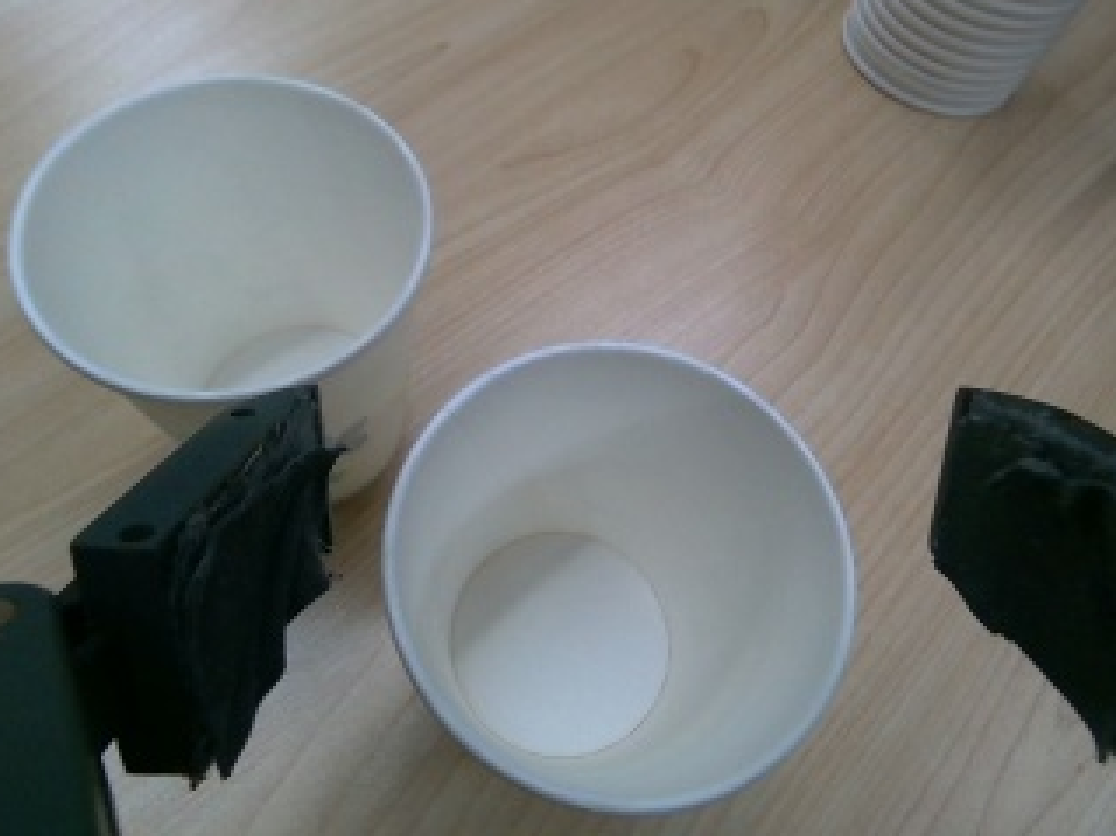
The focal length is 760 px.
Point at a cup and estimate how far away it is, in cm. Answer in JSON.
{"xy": [225, 222], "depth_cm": 17.1}
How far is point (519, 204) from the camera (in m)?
0.247
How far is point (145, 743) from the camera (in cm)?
7.0
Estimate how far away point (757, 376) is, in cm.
22.6
